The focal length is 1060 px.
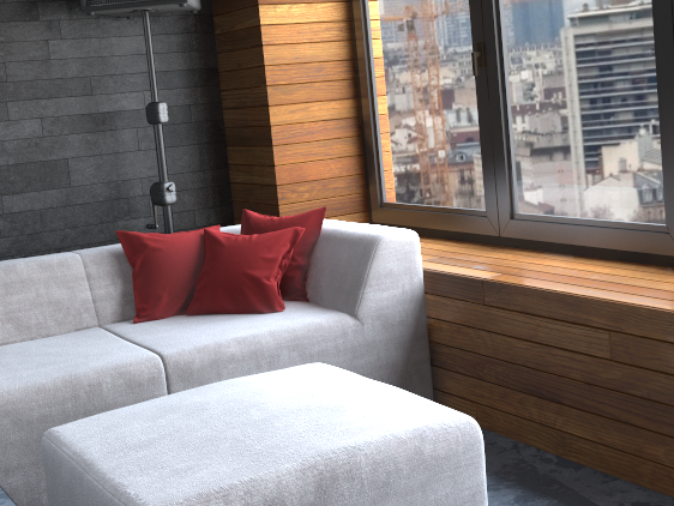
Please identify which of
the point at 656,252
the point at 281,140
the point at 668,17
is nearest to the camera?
the point at 668,17

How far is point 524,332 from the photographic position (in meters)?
3.38

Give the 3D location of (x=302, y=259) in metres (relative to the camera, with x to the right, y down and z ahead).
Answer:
(-0.13, 0.02, 4.00)

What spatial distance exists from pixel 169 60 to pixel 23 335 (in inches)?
67.9

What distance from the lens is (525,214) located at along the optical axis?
13.1 ft

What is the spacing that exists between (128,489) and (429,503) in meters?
0.64

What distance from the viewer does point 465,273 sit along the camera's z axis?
3.64 metres

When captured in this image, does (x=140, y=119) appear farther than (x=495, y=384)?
Yes

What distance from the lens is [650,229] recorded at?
3.45 m

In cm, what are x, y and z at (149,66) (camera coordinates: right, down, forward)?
(-81, -81, 462)

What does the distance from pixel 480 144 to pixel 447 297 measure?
0.76 meters

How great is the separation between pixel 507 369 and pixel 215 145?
7.24 ft

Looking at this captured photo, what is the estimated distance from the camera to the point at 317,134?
191 inches

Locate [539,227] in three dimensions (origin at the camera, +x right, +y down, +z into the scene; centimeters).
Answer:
(75, -10, 393)

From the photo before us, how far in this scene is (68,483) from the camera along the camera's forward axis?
247 centimetres

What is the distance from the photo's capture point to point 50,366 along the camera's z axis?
334cm

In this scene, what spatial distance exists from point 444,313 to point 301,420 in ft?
4.53

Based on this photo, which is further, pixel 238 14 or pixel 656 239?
pixel 238 14

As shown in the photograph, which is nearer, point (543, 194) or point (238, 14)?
point (543, 194)

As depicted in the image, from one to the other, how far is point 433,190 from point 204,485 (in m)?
2.57

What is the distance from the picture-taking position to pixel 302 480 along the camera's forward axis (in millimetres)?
2192

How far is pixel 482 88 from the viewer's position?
13.4 feet

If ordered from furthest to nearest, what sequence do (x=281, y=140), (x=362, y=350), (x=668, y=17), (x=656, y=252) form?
(x=281, y=140), (x=362, y=350), (x=656, y=252), (x=668, y=17)
